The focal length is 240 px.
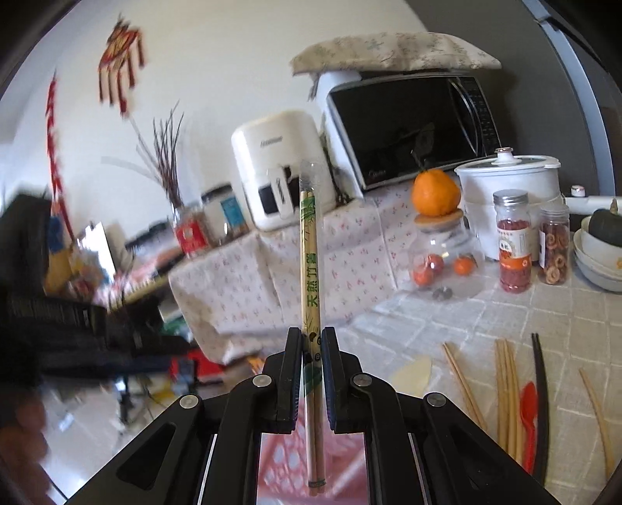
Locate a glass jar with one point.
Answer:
(443, 260)

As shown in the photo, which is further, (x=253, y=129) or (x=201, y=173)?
(x=201, y=173)

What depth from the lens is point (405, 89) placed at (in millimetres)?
409

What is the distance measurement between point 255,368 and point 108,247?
2.912 feet

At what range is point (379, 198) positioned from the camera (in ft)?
1.772

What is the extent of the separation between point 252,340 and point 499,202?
63.7 centimetres

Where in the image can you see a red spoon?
[530, 412]

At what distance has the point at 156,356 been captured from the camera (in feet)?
0.350

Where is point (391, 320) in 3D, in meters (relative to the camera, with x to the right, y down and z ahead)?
(0.120, 0.072, 0.347)

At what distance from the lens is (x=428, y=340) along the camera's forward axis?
27.7cm

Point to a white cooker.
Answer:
[509, 171]

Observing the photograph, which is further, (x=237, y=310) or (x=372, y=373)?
(x=237, y=310)

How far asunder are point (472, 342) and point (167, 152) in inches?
39.57

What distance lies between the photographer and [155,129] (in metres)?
0.678

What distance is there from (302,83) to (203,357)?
103.0 centimetres

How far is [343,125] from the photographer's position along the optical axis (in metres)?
0.443

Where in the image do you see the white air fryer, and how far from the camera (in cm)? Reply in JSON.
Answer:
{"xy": [282, 171], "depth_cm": 47.6}

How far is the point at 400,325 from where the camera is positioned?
1.083 feet

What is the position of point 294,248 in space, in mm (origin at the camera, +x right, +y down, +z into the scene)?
(-44, -60, 575)

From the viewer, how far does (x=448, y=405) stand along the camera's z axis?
6.0 centimetres

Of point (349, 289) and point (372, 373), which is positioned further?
point (349, 289)
